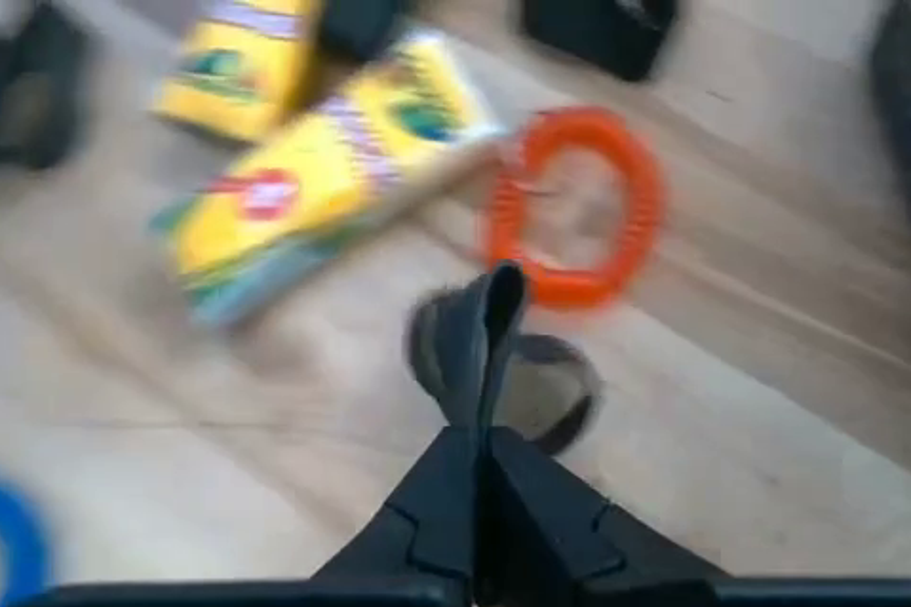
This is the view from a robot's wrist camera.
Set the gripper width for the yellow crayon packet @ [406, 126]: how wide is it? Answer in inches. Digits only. 1.4
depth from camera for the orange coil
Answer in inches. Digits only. 6.7
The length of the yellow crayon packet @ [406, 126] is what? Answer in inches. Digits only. 3.7
